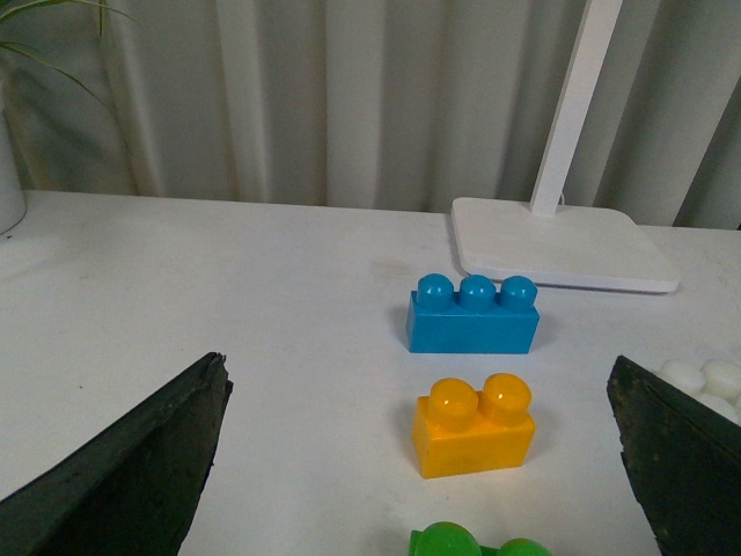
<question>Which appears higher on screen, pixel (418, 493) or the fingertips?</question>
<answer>In the picture, the fingertips appear higher than pixel (418, 493).</answer>
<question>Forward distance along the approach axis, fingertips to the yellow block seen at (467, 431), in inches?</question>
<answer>I'd say 4.1 inches.</answer>
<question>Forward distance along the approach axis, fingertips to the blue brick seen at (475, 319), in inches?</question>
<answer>I'd say 8.3 inches.</answer>
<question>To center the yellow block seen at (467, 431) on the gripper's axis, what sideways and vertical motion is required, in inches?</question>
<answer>Move the gripper 1.7 inches right and 5.2 inches down.</answer>
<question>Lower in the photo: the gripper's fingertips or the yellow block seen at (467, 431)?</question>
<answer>In the photo, the yellow block seen at (467, 431) appears lower than the gripper's fingertips.</answer>
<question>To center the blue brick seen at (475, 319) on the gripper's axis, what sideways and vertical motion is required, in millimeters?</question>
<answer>The sideways and vertical offset from the gripper's axis to the blue brick seen at (475, 319) is 70 millimeters right and 131 millimeters down.</answer>
